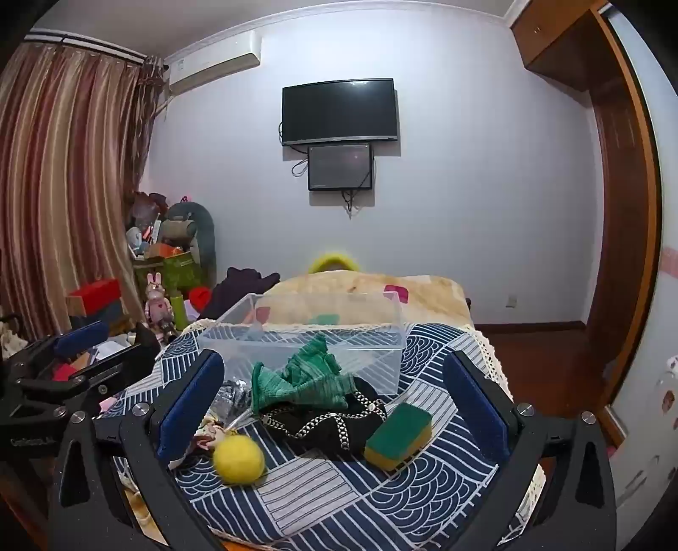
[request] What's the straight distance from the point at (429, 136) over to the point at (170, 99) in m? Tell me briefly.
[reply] ~2.14 m
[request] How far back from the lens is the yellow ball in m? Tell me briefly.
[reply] Roughly 0.17 m.
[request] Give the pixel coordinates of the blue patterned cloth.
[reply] (339, 492)
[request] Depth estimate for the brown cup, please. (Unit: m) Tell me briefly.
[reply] I can't see the brown cup here.
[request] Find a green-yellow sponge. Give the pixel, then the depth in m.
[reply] (398, 437), 0.19 m
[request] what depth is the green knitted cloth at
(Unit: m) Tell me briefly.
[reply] About 0.24 m.
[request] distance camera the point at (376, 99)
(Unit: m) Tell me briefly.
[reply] It's 1.30 m away.
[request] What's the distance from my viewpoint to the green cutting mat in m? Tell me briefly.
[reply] The camera can't see the green cutting mat from here.
